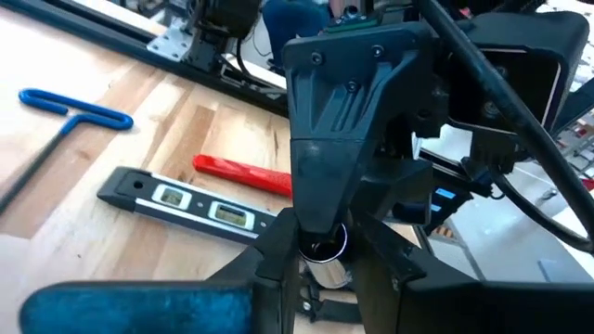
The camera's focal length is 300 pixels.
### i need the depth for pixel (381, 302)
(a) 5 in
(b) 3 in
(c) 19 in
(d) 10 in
(b) 3 in

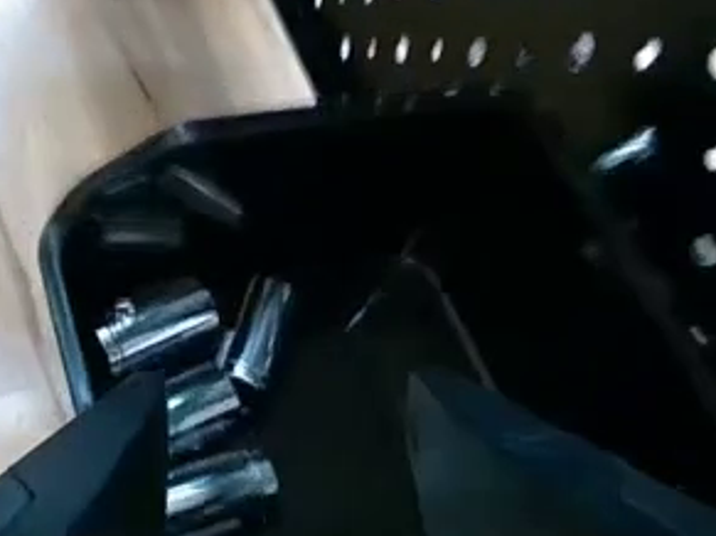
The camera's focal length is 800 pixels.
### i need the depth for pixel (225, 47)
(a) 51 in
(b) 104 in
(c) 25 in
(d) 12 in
(d) 12 in

